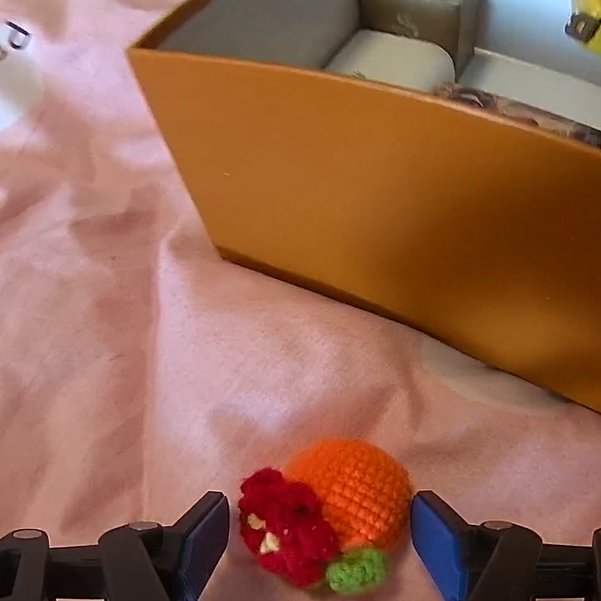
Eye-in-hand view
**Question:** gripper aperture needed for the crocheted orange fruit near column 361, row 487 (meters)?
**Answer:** Maybe 0.037 m.

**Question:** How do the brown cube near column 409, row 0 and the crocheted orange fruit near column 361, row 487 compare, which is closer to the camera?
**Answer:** The closer one is the crocheted orange fruit.

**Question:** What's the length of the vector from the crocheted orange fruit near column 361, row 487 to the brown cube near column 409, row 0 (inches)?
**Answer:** Estimated: 9.8 in.

